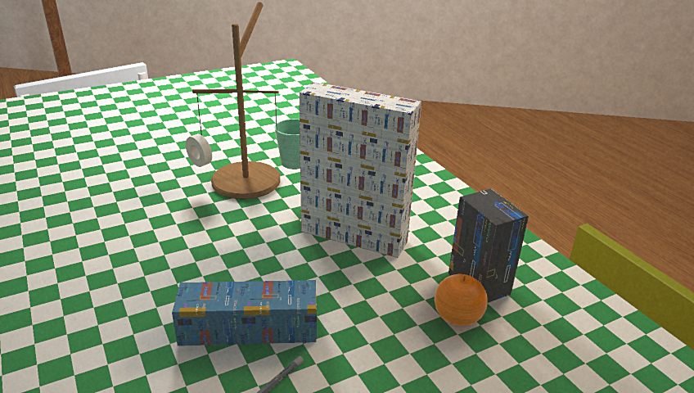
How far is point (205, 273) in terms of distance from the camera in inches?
40.58

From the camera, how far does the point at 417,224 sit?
1178 mm

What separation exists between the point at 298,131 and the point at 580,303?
2.063ft

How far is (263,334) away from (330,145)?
34.0 cm

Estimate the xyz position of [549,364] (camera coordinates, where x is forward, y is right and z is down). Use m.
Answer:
(0.872, 0.300, 0.249)

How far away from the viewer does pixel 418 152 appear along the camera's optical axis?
144.9 cm

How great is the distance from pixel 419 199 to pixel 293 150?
0.964 feet

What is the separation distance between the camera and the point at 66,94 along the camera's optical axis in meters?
1.702

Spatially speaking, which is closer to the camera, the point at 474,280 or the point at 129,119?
the point at 474,280

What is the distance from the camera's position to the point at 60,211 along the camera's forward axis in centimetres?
118.3

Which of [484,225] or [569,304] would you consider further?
[569,304]

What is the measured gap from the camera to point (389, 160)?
99.0 centimetres

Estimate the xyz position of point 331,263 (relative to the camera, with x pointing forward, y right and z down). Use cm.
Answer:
(106.4, -2.7, 12.0)

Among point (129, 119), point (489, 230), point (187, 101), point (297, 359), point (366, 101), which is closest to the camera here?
point (297, 359)

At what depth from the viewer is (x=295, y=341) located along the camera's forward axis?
0.892 metres

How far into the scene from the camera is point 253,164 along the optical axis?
4.404 ft

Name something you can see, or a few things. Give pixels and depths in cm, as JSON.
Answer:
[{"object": "box", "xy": [245, 313], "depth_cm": 85.7}, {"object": "cup", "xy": [289, 142], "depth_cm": 116.0}]

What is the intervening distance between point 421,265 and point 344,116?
305 millimetres
